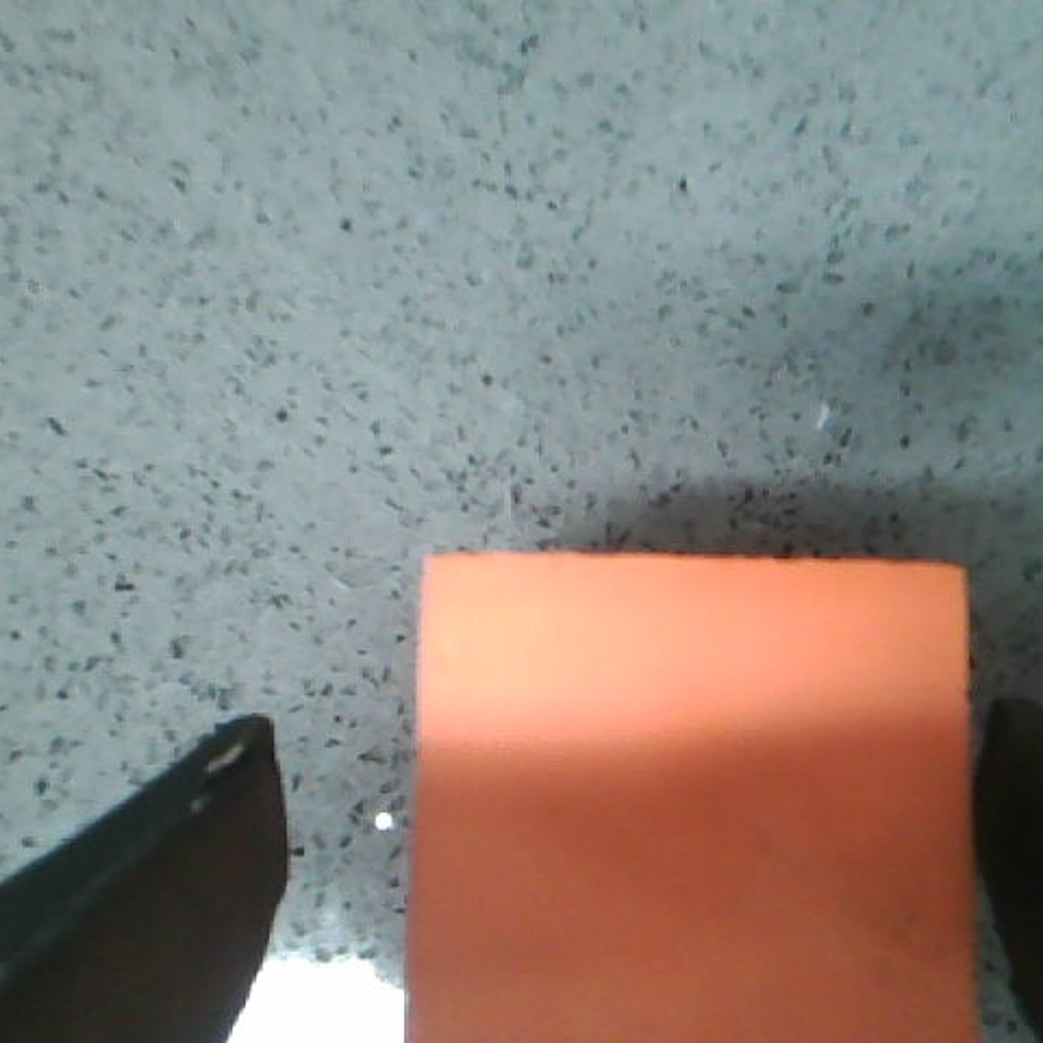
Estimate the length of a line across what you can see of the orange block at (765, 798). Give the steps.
Real size ≈ 5.7 cm
Opposite edges: (418, 798), (968, 798)
Apparent size = 968 - 418 = 550 px
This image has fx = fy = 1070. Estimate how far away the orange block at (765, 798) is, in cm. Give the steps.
Distance from the camera = focal length × real size / apparent size = 1070 × 5.7 / 550 = 11.1 cm
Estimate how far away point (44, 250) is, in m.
0.190
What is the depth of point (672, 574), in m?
0.118
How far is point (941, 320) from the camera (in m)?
0.187
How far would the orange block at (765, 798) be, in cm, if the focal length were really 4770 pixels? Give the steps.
Distance from the camera = focal length × real size / apparent size = 4770 × 5.7 / 550 = 49.4 cm
